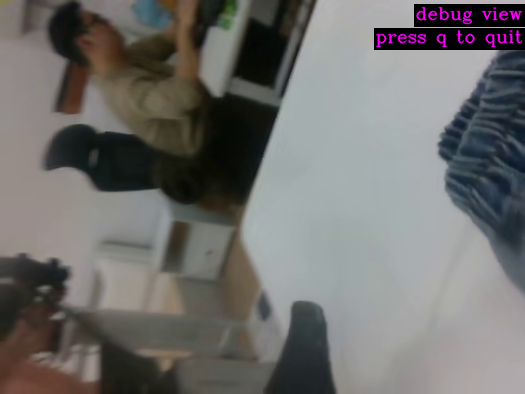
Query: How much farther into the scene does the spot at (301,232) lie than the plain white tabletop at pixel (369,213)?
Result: 119 mm.
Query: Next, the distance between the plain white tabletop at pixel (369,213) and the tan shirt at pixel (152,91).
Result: 1353 mm.
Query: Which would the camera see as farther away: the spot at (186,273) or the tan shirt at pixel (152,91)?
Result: The spot at (186,273).
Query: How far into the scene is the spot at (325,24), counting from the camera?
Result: 598 mm.
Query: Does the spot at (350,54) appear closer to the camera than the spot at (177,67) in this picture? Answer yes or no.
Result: Yes.
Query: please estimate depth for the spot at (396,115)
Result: 434 mm.
